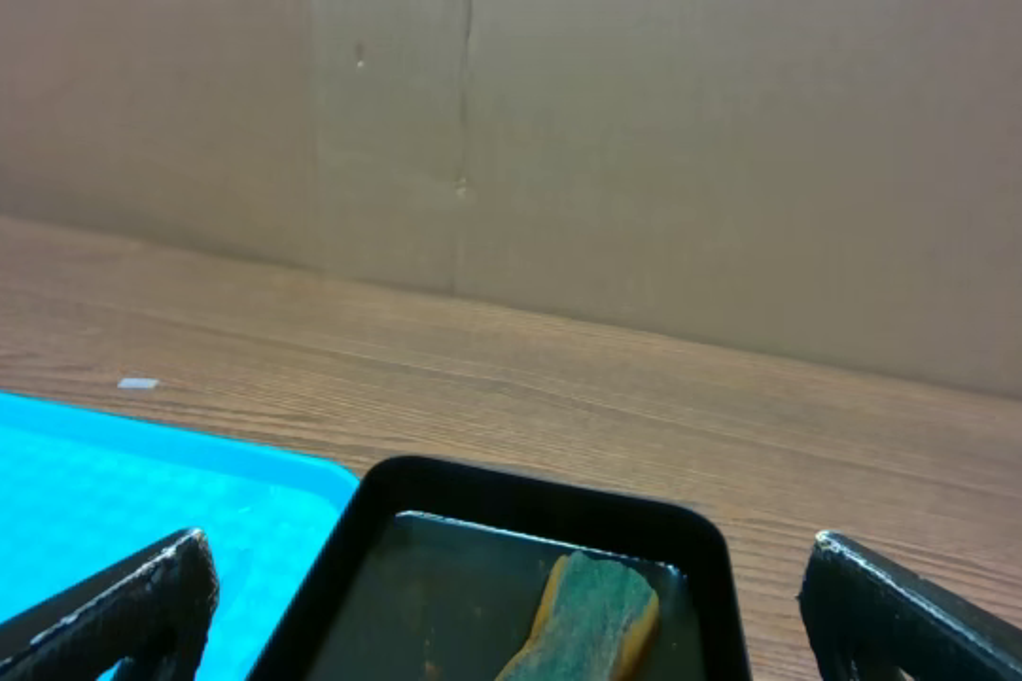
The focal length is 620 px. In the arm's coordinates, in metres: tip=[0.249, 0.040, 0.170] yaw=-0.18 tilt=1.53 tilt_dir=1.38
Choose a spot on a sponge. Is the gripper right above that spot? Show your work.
Sponge: at (597, 613)
Where the gripper would land: below the image
Gap right in the image ≈ 0.057 m
Gap up in the image ≈ 0.118 m
Image right, in the arm's axes = (cos(yaw), sin(yaw)) = (cos(-0.18), sin(-0.18)) = (0.984, -0.179)
Image up, in the arm's axes = (-sin(yaw), cos(yaw)) = (0.179, 0.984)
Move = gap right × image right + gap up × image up = 0.057 × (0.984, -0.179) + 0.118 × (0.179, 0.984) = (0.077, 0.106) m
New position = tip + move = (0.249, 0.040) + (0.077, 0.106) = (0.326, 0.146) m
Distance to move = √(0.077² + 0.106²) = 0.131 m
Lined up (within 0.02 m)? 0.131 ≥ 0.02, so no
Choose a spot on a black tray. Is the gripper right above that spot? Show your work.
Black tray: at (411, 608)
Where the gripper would land: below the image
Gap right in the image ≈ -0.026 m
Gap up in the image ≈ 0.137 m
Image right, in the arm's axes = (cos(yaw), sin(yaw)) = (cos(-0.18), sin(-0.18)) = (0.984, -0.179)
Image up, in the arm's axes = (-sin(yaw), cos(yaw)) = (0.179, 0.984)
Move = gap right × image right + gap up × image up = -0.026 × (0.984, -0.179) + 0.137 × (0.179, 0.984) = (-0.001, 0.139) m
New position = tip + move = (0.249, 0.040) + (-0.001, 0.139) = (0.248, 0.179) m
Distance to move = √((-0.001)² + 0.139²) = 0.139 m
Lined up (within 0.02 m)? 0.139 ≥ 0.02, so no
